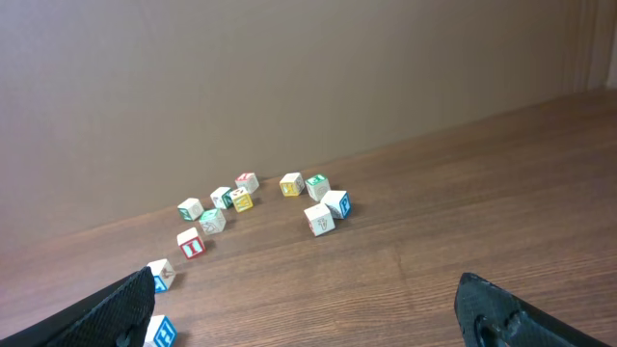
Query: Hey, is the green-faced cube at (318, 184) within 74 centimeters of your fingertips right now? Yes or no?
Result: yes
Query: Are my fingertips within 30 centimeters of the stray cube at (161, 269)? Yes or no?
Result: no
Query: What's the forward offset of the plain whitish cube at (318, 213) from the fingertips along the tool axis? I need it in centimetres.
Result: approximately 29.0 centimeters
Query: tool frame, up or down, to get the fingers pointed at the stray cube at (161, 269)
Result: down
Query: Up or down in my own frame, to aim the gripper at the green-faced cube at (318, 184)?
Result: down
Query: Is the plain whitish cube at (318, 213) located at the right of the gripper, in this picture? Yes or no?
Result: yes
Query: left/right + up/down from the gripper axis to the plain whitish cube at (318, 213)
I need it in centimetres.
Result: 1.6 centimeters right; 15.4 centimeters down
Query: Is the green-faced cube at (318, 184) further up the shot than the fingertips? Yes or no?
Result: yes
